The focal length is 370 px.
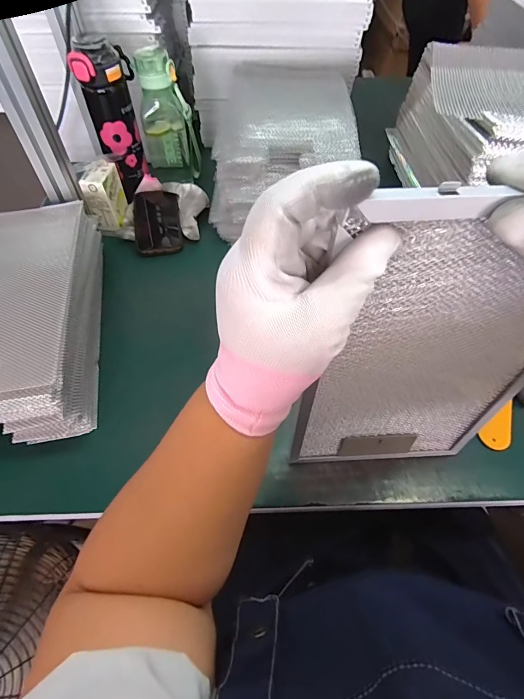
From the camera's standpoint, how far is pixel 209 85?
0.763 meters

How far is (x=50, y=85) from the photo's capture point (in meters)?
0.734

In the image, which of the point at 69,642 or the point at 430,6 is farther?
the point at 430,6

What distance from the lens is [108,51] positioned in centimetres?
57.0

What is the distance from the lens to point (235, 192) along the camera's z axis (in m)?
0.592

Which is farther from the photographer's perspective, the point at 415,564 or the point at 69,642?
the point at 415,564

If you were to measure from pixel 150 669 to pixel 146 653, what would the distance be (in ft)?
0.033

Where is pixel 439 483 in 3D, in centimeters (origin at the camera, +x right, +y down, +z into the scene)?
(20.8, 15.7, 43.3)

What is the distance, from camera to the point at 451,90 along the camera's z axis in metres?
0.600

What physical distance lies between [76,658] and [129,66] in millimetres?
758

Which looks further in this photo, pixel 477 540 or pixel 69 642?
pixel 477 540

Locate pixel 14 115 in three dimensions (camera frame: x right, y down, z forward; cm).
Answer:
(-33.1, -31.2, 49.2)

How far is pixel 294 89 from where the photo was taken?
0.655m

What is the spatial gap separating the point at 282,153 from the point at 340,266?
1.520ft

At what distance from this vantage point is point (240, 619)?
0.248 metres

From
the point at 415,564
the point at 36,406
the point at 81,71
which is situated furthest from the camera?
the point at 81,71

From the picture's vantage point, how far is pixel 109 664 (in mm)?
185

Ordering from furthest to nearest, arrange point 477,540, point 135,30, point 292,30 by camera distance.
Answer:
point 292,30 → point 135,30 → point 477,540

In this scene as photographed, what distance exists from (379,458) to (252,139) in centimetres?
48.7

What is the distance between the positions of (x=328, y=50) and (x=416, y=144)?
26.4 centimetres

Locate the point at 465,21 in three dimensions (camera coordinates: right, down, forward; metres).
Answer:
(0.755, -1.220, 1.370)

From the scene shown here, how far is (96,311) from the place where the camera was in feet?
1.818

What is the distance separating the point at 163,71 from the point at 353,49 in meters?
0.389
